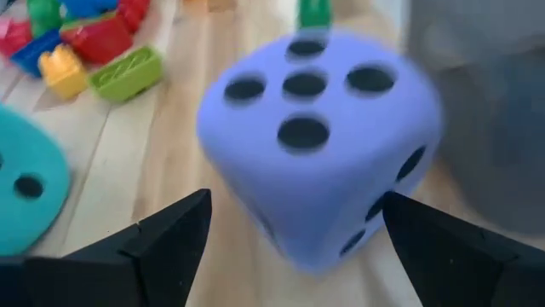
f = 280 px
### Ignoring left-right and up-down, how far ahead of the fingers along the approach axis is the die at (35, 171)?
6.3 centimetres

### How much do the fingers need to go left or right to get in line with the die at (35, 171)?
left 16.1 centimetres

